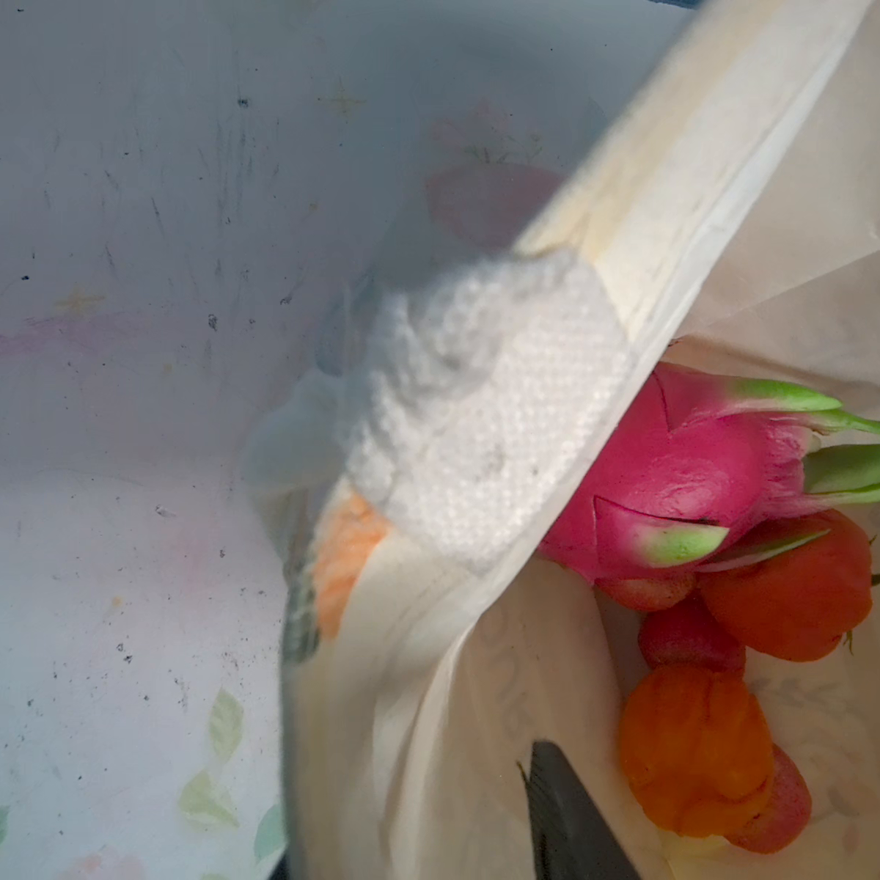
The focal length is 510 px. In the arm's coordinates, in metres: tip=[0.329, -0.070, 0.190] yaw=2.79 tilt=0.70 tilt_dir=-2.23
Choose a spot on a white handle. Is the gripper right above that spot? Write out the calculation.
White handle: at (487, 426)
Where the gripper would land: (365, 640)
Gap right in the image ≈ -0.008 m, ignoring height (the point only appears right of the landing spot because of the viewpoint)
Gap up in the image ≈ 0.047 m
Image right, in the arm's axes = (cos(yaw), sin(yaw)) = (cos(2.79), sin(2.79)) = (-0.939, 0.344)
Image up, in the arm's axes = (-sin(yaw), cos(yaw)) = (-0.344, -0.939)
Move = gap right · image right + gap up · image up = -0.008 · (-0.939, 0.344) + 0.047 · (-0.344, -0.939) = (-0.009, -0.047) m
Goal = tip + move = (0.329, -0.070) + (-0.009, -0.047) = (0.320, -0.117) m
Length of the move = √((-0.009)² + (-0.047)²) = 0.048 m
Lined up (within 0.02 m)? 0.048 ≥ 0.02, so no
